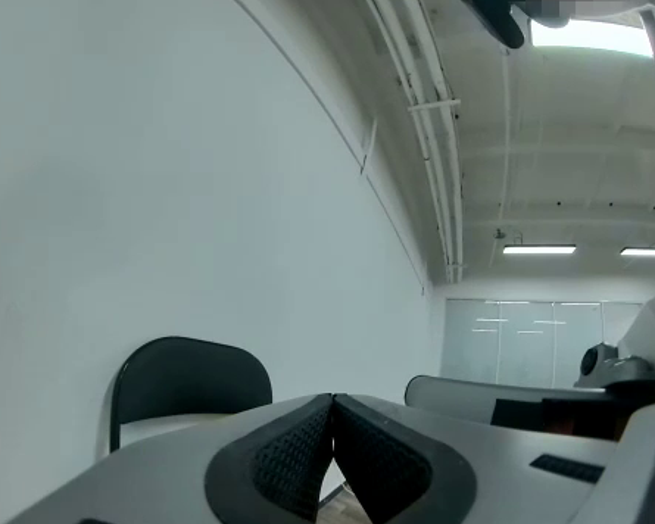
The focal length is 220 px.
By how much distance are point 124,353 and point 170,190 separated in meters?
0.381

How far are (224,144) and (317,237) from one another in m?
0.500

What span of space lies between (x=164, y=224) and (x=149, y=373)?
1.087 feet

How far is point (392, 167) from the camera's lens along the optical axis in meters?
2.034

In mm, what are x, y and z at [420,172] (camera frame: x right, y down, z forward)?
(1231, -1216, 2807)

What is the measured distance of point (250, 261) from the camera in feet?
2.151

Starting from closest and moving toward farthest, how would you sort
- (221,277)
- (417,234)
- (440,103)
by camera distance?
(221,277)
(440,103)
(417,234)

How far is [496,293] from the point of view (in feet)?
10.939

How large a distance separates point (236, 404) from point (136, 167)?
0.637 meters

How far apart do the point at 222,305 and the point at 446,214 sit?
247.8 centimetres

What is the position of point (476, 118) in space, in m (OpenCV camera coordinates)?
(1.676, -1.691, 2.086)

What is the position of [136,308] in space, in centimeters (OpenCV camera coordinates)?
(-40.7, 8.8, 38.0)

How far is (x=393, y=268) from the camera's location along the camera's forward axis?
1.847 m

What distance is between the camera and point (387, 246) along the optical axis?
1.745 metres

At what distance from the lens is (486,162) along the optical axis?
2491mm

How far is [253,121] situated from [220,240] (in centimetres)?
43.5

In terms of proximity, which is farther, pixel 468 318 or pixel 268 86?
pixel 468 318

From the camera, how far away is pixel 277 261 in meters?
0.749

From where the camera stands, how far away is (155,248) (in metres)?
0.428

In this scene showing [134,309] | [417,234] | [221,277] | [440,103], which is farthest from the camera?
[417,234]

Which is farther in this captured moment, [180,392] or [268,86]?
[268,86]

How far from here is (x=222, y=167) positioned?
23.12 inches

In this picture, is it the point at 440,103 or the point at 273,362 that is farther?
the point at 440,103
